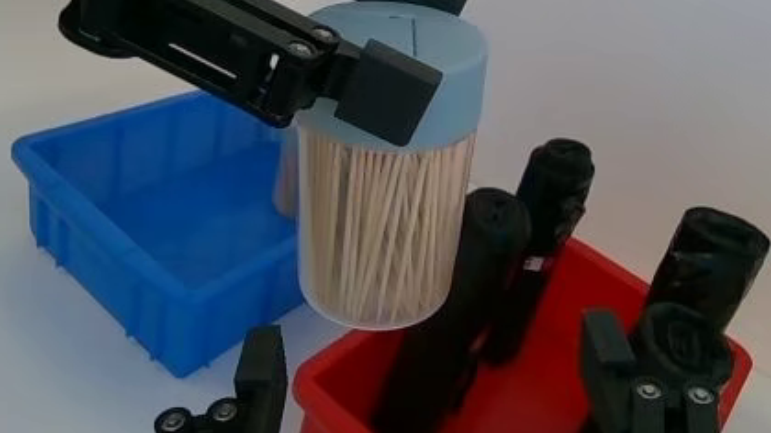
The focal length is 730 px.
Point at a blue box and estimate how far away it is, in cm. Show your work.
Pixel: (151, 195)
Edge pixels: (62, 266), (275, 211)
Apparent size = √((275 - 62)² + (266 - 211)²) = 220 px
Actual size ≈ 16.0 cm
Distance = focal length × actual size / apparent size = 730 × 16.0 / 220 = 53.1 cm
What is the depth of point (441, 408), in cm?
38.5
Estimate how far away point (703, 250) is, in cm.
37.2
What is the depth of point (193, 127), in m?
0.545
